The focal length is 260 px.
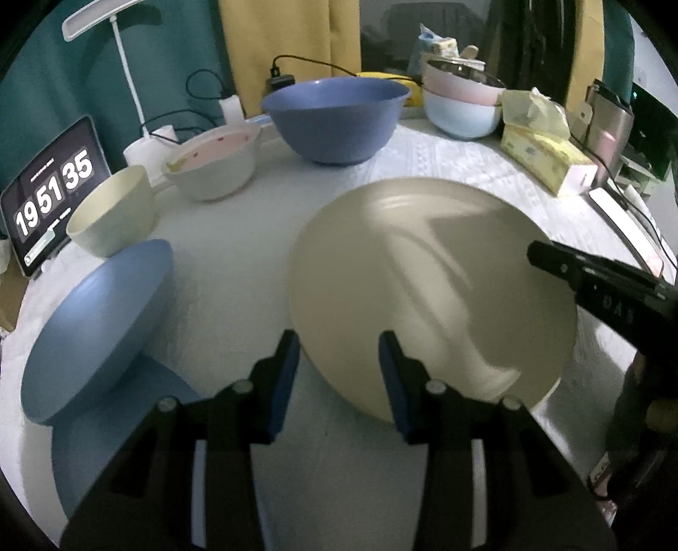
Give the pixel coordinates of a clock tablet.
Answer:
(51, 191)

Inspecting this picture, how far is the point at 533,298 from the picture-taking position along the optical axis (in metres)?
0.140

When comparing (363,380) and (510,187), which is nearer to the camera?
(363,380)

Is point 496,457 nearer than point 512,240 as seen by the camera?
Yes

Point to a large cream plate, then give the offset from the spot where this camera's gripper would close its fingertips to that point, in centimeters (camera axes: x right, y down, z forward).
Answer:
(432, 288), offset (6.5, -2.4, 3.6)

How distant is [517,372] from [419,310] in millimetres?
75

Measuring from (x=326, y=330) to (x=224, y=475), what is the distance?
10.7cm

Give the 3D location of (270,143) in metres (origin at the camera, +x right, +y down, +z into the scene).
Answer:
(-0.097, -0.191, 0.341)

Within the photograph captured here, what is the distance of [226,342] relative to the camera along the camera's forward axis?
0.510 ft

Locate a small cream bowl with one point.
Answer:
[112,212]

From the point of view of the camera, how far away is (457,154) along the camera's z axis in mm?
283

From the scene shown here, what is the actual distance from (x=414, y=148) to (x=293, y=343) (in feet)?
0.969

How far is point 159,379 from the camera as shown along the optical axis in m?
0.120

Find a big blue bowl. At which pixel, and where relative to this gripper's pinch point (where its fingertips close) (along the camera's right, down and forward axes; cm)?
(335,119), offset (-0.1, -16.8, 6.7)

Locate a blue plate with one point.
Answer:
(98,331)

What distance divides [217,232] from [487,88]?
35.3cm

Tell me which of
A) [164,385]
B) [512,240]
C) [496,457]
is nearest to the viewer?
[496,457]

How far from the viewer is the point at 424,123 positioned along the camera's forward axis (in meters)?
0.353

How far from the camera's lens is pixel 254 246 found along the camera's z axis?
20.9 centimetres

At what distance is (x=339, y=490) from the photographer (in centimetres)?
9.7

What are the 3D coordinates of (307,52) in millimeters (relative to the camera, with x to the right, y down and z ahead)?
(-48, -365, 314)

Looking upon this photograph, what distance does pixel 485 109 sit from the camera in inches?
9.57
